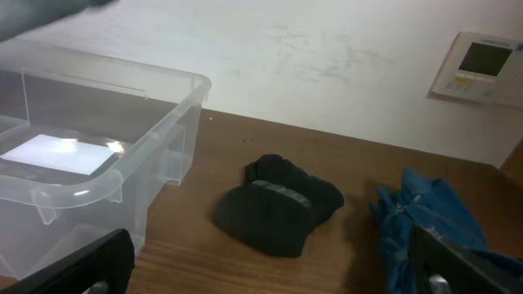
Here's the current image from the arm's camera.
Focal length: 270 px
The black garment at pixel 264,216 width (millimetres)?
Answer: Around 105mm, I'd say.
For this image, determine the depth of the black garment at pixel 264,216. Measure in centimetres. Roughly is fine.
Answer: 30cm.
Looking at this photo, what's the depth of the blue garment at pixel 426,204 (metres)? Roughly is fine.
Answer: 0.34m or so.
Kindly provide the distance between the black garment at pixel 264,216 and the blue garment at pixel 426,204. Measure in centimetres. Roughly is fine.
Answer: Around 22cm, point to point.
